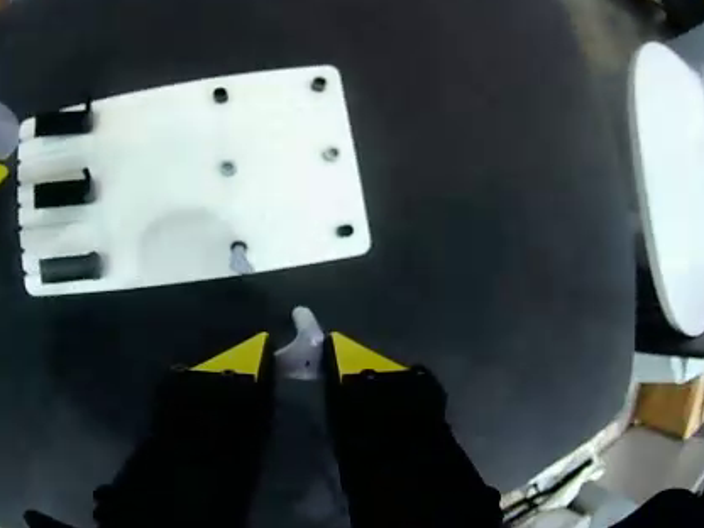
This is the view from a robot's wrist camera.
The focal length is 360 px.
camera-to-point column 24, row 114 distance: 201 millimeters
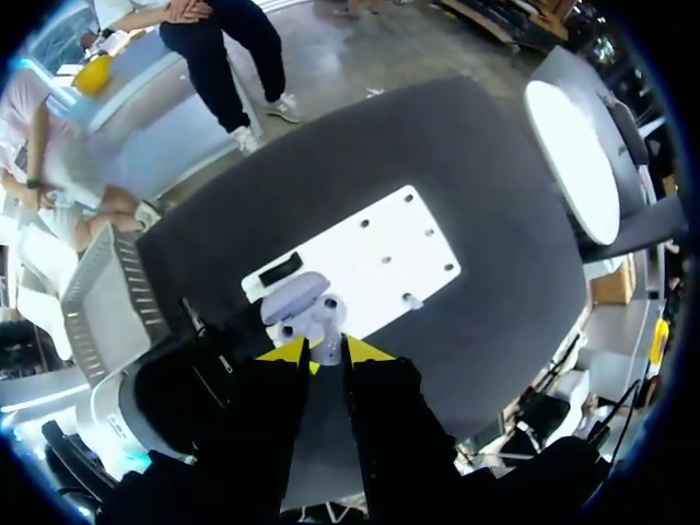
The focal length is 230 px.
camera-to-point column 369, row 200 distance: 333 millimeters
